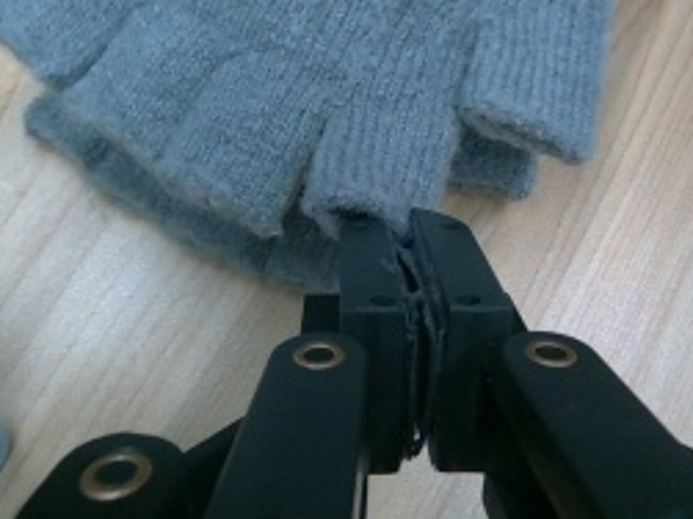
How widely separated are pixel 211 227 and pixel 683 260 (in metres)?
0.115

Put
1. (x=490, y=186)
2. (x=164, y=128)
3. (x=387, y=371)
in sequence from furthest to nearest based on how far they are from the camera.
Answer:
(x=490, y=186) > (x=164, y=128) > (x=387, y=371)

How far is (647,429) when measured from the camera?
0.199 ft

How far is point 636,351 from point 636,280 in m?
0.018

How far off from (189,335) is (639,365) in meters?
0.103

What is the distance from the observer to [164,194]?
0.139 meters

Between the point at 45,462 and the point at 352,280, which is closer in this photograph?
the point at 352,280

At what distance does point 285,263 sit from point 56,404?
2.25 inches

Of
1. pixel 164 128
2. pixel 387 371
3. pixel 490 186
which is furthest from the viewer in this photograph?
pixel 490 186

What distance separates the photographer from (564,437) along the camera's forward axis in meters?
0.060

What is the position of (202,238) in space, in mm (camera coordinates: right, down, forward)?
(-32, -5, 137)

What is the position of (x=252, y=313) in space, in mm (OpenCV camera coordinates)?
(-21, 12, 136)

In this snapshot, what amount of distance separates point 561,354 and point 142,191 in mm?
102

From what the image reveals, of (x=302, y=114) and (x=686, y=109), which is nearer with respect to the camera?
(x=302, y=114)

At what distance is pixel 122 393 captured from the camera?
129 millimetres

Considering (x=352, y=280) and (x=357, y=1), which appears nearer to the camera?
(x=352, y=280)

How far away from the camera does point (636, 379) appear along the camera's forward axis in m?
0.136

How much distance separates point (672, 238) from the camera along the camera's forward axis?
148mm

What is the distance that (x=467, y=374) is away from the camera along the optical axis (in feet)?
0.269

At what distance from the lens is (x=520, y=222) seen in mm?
147

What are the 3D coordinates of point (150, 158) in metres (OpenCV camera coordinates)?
(-0.039, -0.020, 0.120)

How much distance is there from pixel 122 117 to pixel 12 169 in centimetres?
4.3

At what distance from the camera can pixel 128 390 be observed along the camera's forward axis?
5.10 inches
